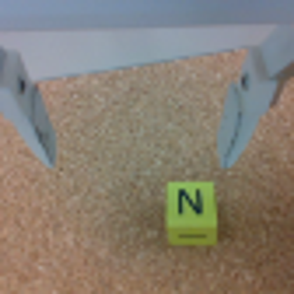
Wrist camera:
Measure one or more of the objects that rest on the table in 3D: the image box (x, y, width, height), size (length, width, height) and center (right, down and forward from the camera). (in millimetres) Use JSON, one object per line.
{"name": "yellow letter cube", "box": [164, 182, 53, 63], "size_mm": [36, 35, 34], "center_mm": [32, 50, 272]}

